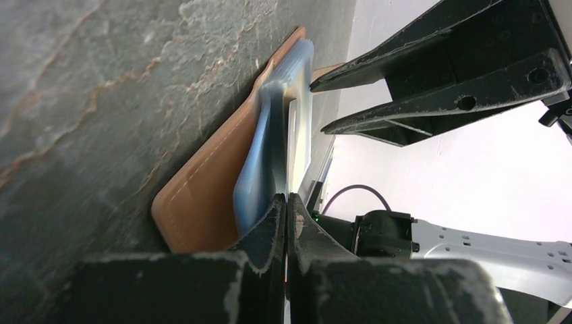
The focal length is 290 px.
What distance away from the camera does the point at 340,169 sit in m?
0.73

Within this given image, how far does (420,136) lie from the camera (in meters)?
0.21

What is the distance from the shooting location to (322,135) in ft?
1.40

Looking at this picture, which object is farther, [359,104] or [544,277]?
[359,104]

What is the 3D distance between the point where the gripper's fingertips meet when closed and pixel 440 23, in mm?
135

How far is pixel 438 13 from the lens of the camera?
16.9cm

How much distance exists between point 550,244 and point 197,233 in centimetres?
44.8

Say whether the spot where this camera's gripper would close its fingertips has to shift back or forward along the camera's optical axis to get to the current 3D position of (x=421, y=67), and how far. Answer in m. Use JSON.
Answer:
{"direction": "forward", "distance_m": 0.051}

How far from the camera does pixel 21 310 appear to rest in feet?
0.17

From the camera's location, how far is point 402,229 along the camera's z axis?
1.280ft

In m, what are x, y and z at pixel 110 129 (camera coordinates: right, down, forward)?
(-0.039, -0.007, 0.063)

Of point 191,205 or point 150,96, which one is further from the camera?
point 191,205

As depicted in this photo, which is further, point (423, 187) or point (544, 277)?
point (423, 187)

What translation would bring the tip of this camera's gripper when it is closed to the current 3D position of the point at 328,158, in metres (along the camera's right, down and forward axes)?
(0.084, -0.028, 0.481)

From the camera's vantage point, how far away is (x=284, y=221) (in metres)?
0.11

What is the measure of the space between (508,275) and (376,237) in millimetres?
158

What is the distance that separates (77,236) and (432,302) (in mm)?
67

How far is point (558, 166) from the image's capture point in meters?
0.58

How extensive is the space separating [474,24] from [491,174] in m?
0.57

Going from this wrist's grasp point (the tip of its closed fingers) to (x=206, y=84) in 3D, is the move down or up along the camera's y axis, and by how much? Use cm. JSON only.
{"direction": "up", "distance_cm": 4.5}

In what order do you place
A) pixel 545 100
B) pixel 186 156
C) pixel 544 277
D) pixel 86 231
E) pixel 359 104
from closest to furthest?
pixel 86 231, pixel 186 156, pixel 545 100, pixel 544 277, pixel 359 104

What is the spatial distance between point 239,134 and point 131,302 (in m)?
0.10

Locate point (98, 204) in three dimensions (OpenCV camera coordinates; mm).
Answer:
(-43, 9, 64)

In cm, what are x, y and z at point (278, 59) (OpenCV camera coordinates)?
(-0.6, -5.6, 15.8)

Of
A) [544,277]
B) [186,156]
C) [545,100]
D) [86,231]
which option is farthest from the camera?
[544,277]

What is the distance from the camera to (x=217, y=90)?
10.4 cm
